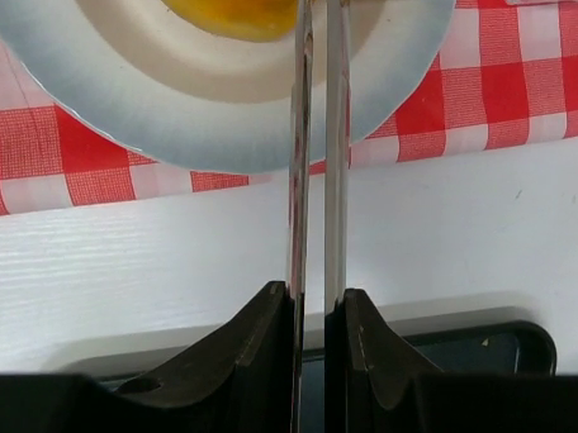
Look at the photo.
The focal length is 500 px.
At which pixel can you see the plate, and how far away, in centimetres? x=183, y=109, 22.7 cm
Q: distance between point x=279, y=331 and point x=236, y=0? Tell me briefly. Looks like 16.6 cm.
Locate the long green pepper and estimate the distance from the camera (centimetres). I don't see the long green pepper anywhere in the frame.
Distance from camera: which is greater, point x=459, y=122 or point x=365, y=8? Answer in a sentence. Point x=459, y=122 sits farther back.
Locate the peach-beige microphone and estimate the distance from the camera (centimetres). I can't find the peach-beige microphone in this picture.
